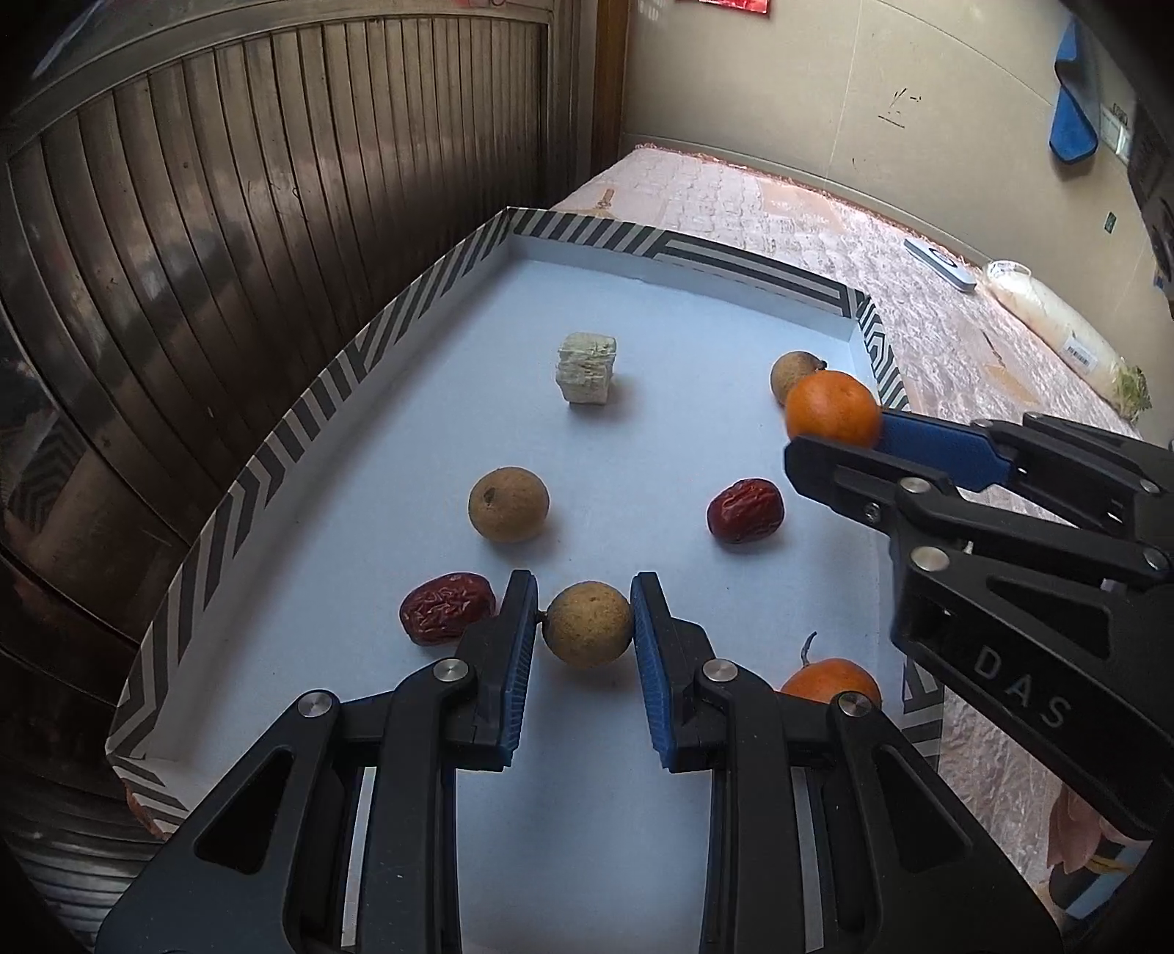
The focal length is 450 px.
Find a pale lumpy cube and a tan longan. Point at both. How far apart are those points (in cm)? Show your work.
Pale lumpy cube: at (585, 368), depth ≈ 16.5 cm
Tan longan: at (589, 624), depth ≈ 10.5 cm
Offset in the image plane ≈ 7.6 cm
Depth offset = 16.5 − 10.5 = 6.0 cm
Total distance = √(offset in the image plane² + depth offset²) = √(7.6² + 6.0²) = 9.7 cm
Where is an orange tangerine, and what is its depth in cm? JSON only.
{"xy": [833, 409], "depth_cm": 11.3}
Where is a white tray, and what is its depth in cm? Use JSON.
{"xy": [456, 279], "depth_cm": 20.9}
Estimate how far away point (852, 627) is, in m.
0.132
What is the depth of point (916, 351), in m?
0.240
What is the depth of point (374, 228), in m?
0.291
